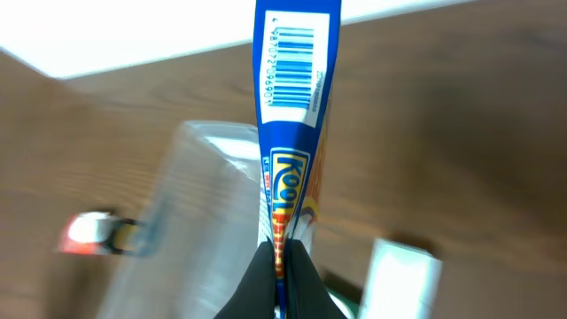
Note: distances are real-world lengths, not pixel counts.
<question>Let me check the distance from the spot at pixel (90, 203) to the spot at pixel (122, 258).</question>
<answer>0.164 m</answer>
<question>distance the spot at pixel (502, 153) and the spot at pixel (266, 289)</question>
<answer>0.341 m</answer>
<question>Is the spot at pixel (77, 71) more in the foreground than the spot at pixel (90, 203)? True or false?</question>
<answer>false</answer>
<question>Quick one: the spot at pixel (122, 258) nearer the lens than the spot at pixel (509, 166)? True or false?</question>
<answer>false</answer>
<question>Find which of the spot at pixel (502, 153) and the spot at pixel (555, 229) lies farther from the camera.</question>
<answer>the spot at pixel (502, 153)</answer>
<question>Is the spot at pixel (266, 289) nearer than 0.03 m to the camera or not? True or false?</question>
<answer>false</answer>
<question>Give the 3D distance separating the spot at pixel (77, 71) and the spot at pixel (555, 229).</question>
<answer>1.026 m</answer>
